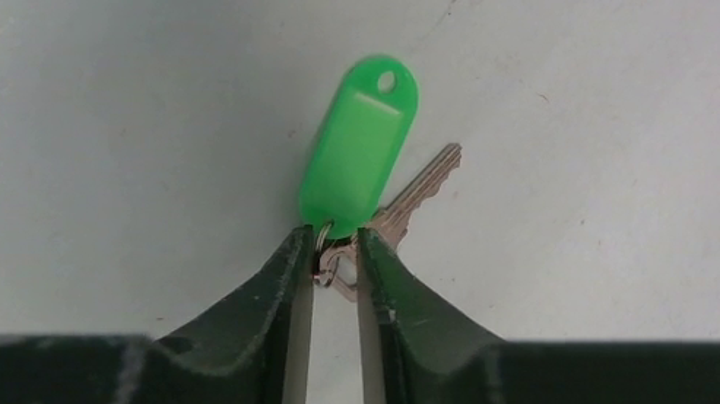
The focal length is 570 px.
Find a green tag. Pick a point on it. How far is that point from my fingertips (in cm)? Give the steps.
Where the fingertips would meet: pixel (333, 240), depth: about 14.9 cm
Green tag: pixel (371, 113), depth: about 14.7 cm
Forward = object depth - fingertip depth = 14.7 - 14.9 = -0.2 cm
Right of the fingertips: about 1.0 cm
Down from the fingertips: about -3.3 cm
Straight-line distance = sqrt(forward^2 + right^2 + down^2) = sqrt((-0.2)^2 + 1.0^2 + (-3.3)^2) = 3.5 cm
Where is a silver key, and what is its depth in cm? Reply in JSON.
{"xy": [392, 222], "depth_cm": 16.3}
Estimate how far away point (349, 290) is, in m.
0.16
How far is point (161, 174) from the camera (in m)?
0.13
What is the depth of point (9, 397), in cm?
3.2
